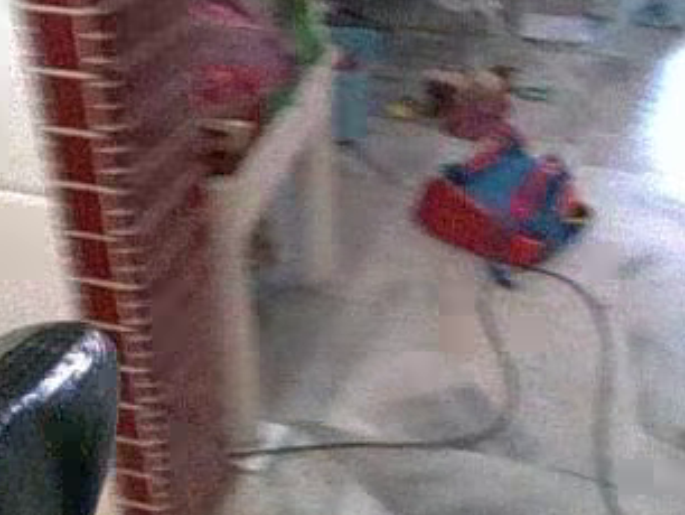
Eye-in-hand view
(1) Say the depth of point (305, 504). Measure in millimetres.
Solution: 1067
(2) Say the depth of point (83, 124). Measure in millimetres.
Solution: 696
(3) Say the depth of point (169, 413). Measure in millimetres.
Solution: 880
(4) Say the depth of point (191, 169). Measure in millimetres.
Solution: 854
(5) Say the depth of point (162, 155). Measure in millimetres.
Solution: 785
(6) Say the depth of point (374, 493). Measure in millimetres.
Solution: 1083
